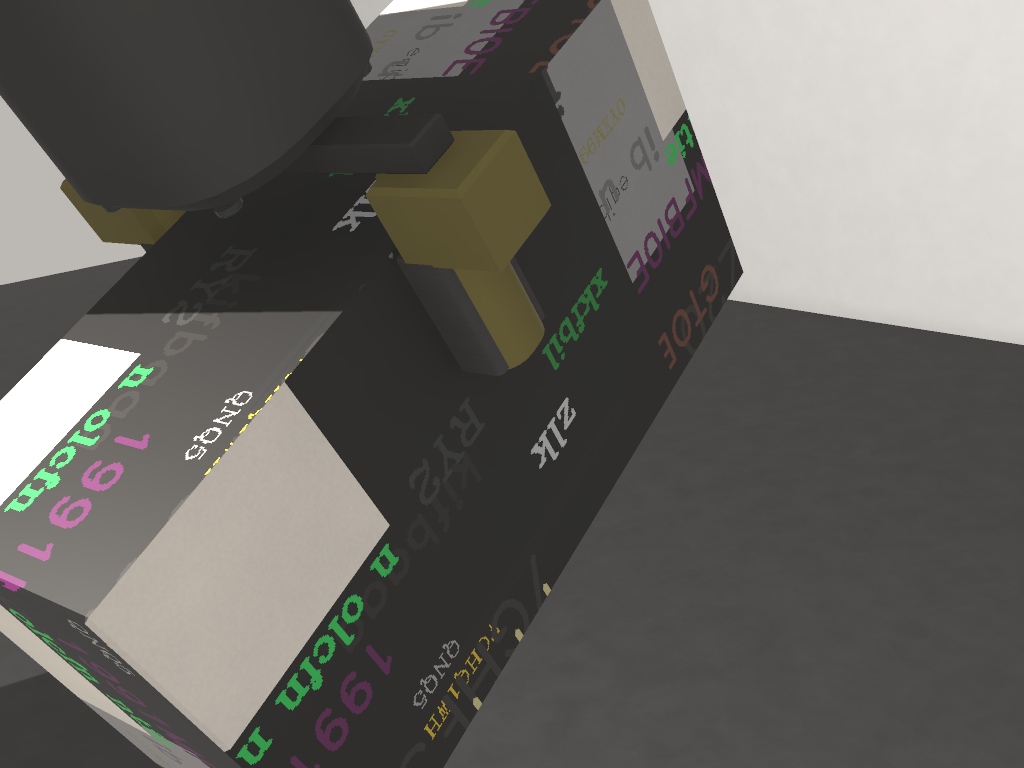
How much distance separates the camera from the point at (485, 388)? A rough figure will do.
Answer: 23 cm.
How much distance separates the camera from the point at (299, 664)? A rough figure will do.
Answer: 20 cm.
How much distance separates the camera from the point at (848, 322)? A rough figure will do.
Answer: 306 cm.
How much distance separates the camera from the point at (240, 341)? A rough figure will do.
Answer: 20 cm.
How much distance separates the camera from the point at (27, 523)? A rough figure will do.
Answer: 19 cm.
How much distance separates the camera from the point at (473, 495)? A rough figure will do.
Answer: 23 cm.
Check: the point at (946, 675) nearer than 74 cm to camera?
Answer: No.
How far off is the point at (299, 664) from the point at (485, 388)? A rough figure will do.
Answer: 6 cm.
